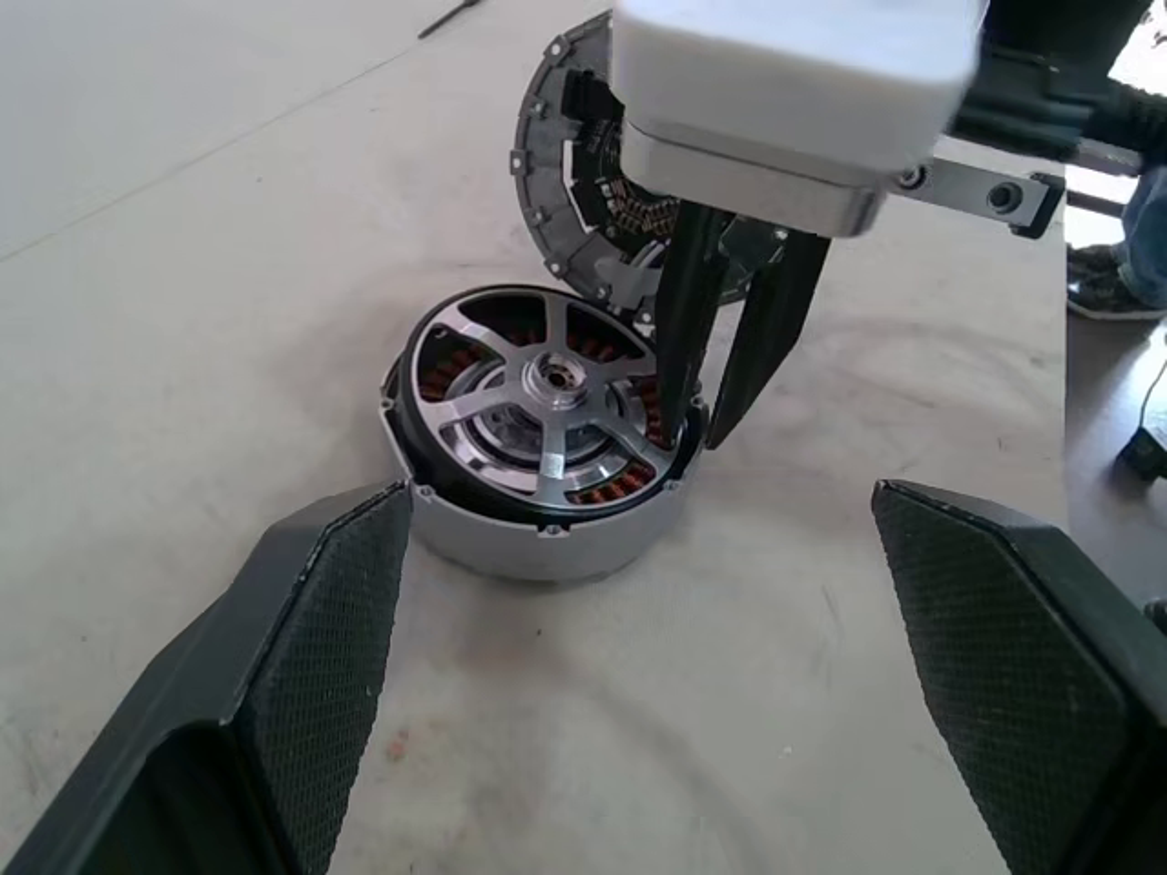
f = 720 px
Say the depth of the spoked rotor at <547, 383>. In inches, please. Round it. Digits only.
8
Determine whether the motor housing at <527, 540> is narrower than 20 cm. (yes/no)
yes
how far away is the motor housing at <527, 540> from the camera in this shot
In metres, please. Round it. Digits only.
0.18
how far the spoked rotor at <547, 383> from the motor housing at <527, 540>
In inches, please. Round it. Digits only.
2
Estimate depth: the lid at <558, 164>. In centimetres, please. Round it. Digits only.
19
